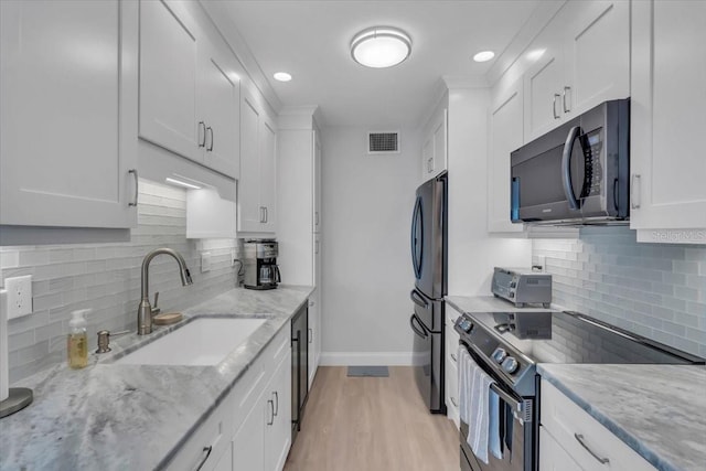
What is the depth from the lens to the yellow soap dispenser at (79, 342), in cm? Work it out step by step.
Opposite edges: (79, 309), (77, 369)
Physical span parallel to the image plane ≈ 19.4 cm
Span in pixels = √((79 − 77)² + (369 − 309)²) = 60 px
Focal length ≈ 350 px
Distance from the camera = focal length × physical span / span in pixels = 350 × 19.4 / 60 = 113.2 cm
